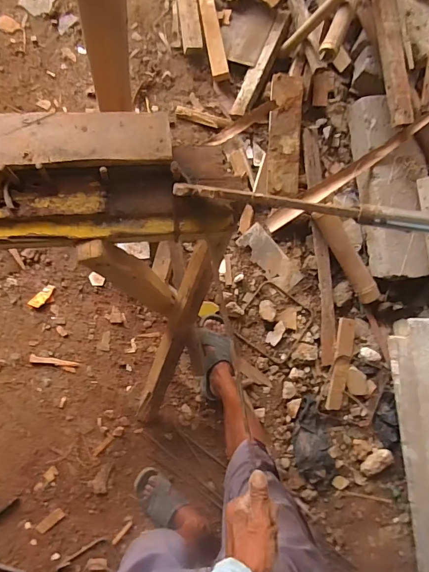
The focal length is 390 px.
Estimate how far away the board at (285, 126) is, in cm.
127.7
